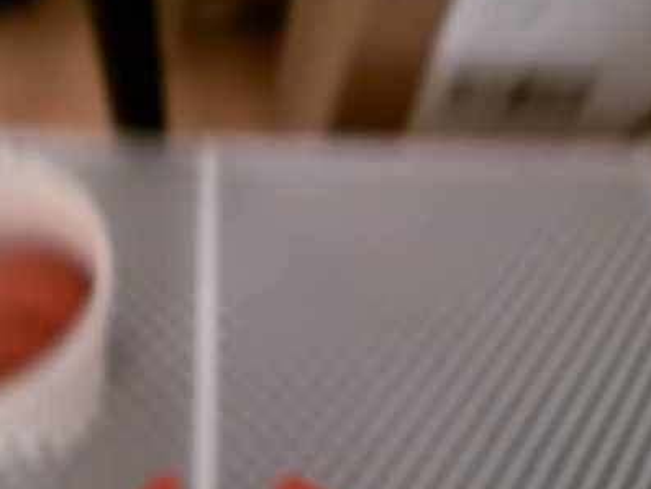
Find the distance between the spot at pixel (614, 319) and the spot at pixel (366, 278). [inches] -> 5.1 in
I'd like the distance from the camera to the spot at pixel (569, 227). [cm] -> 34.5 cm
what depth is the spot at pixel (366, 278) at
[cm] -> 29.9 cm
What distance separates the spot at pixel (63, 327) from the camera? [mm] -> 202 mm
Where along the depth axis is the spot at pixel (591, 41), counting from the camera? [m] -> 0.654 m
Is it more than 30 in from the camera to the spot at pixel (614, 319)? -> No
